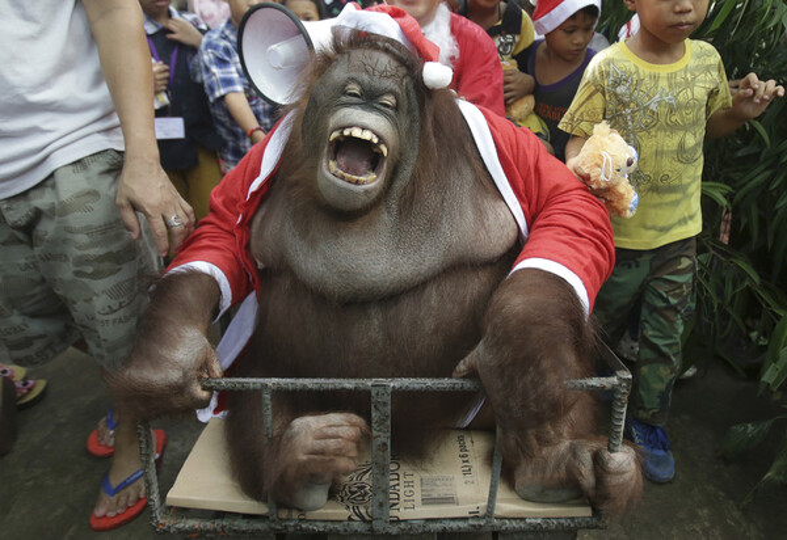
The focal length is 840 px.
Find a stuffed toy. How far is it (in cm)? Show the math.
Location: (609, 169)
Edge pixels: (597, 123), (623, 216)
Size in the image = √((623 - 597)² + (216 - 123)²) = 97 px
Physical size ≈ 17.1 cm
Depth = focal length · physical size / size in the image = 840 · 17.1 / 97 = 148.1 cm
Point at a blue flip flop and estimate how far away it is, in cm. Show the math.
Location: (122, 485)
Edge pixels: (101, 530), (165, 434)
Size in the image = √((165 - 101)² + (530 - 434)²) = 115 px
Physical size ≈ 25.2 cm
Depth = focal length · physical size / size in the image = 840 · 25.2 / 115 = 184.1 cm
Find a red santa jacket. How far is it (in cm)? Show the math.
Location: (512, 167)
Edge pixels: (201, 222), (602, 206)
Size in the image = √((602 - 201)² + (222 - 206)²) = 401 px
Physical size ≈ 71.2 cm
Depth = focal length · physical size / size in the image = 840 · 71.2 / 401 = 149.1 cm
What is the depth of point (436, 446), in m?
1.484
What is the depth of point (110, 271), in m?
1.610
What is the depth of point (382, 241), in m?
1.417
